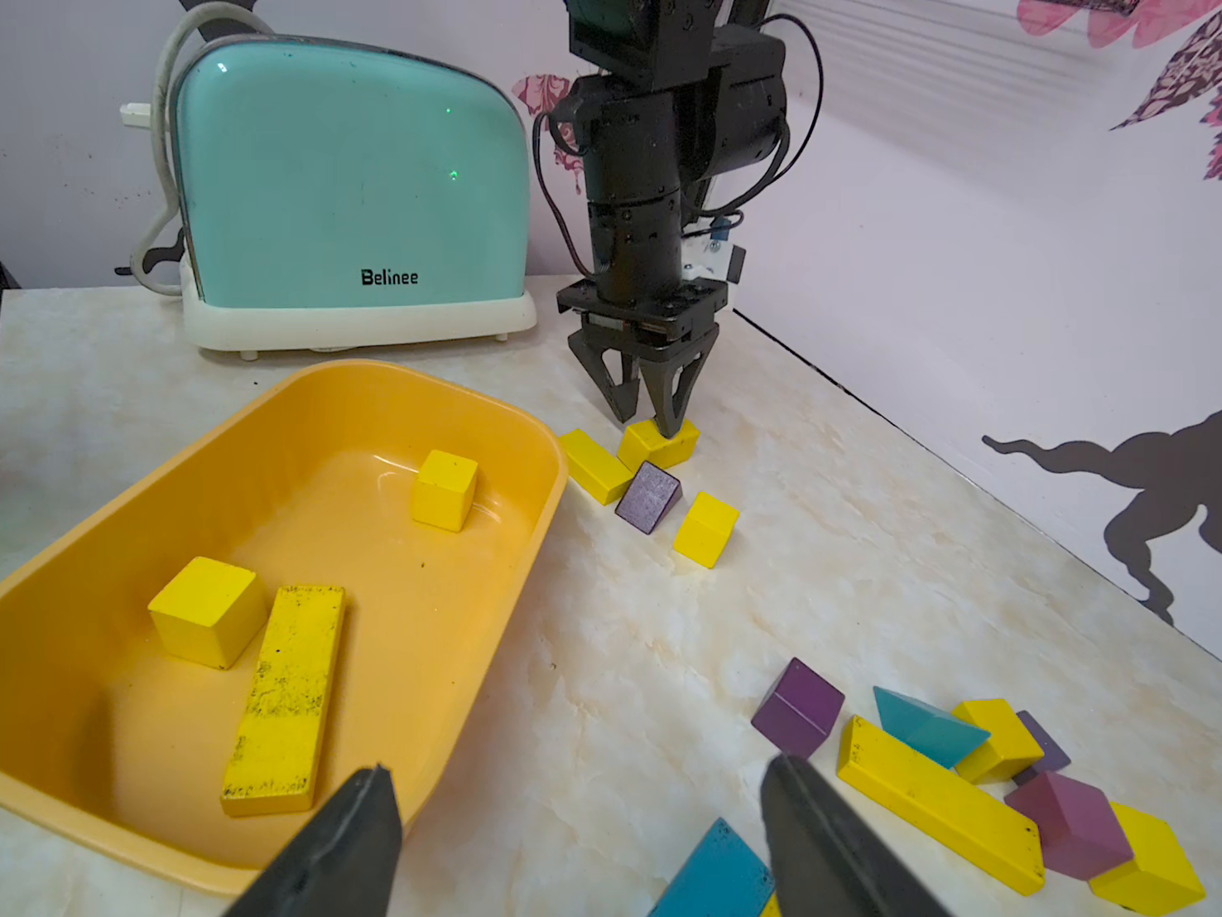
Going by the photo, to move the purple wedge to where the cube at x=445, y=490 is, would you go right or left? left
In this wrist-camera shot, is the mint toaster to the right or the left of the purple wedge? left
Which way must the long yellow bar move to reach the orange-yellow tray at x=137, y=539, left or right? left
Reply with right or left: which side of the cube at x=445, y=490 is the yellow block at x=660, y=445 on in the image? right
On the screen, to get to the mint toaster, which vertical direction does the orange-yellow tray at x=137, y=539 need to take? up
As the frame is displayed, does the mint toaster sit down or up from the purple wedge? up
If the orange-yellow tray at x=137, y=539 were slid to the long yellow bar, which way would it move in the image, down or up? down
